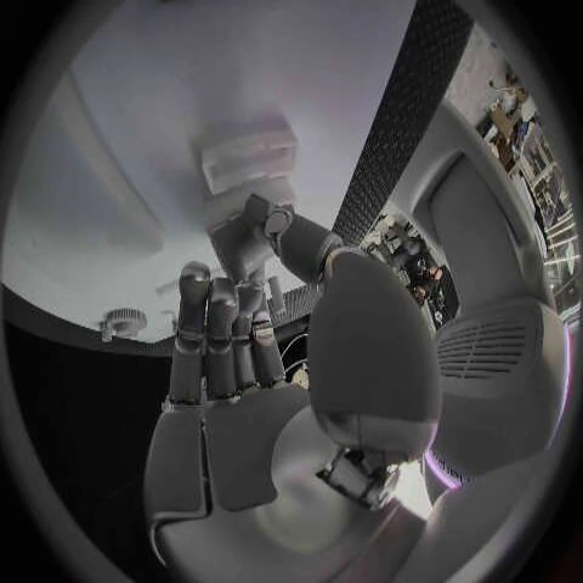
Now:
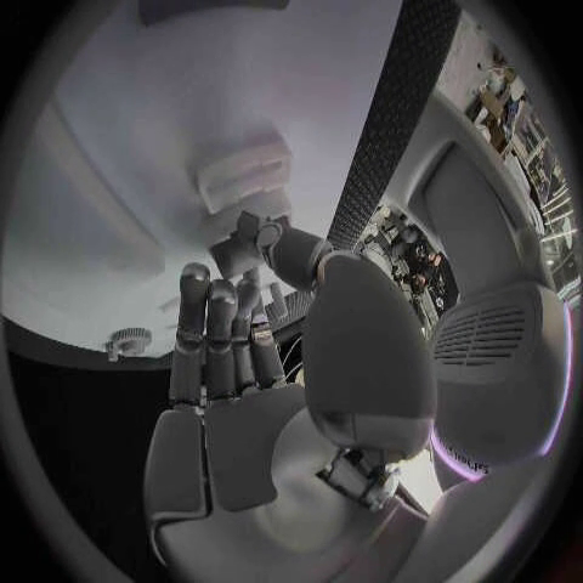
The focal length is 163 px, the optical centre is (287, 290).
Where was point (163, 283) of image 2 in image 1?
[161, 264]
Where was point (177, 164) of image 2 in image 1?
[182, 141]
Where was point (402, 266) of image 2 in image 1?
[403, 277]
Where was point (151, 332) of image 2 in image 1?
[146, 315]
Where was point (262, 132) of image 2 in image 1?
[269, 118]
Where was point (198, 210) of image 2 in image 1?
[200, 190]
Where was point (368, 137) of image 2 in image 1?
[377, 137]
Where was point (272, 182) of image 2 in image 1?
[277, 169]
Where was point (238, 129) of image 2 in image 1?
[245, 112]
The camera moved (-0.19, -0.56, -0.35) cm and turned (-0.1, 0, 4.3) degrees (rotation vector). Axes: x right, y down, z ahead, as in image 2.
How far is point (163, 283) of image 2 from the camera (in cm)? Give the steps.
Same point in image 1: (161, 264)
Lens distortion: too large to triangulate
Estimated depth ≈ 13.5 cm
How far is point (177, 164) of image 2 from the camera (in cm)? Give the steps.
Same point in image 1: (182, 141)
Lens distortion: too large to triangulate
Estimated depth ≈ 6.6 cm
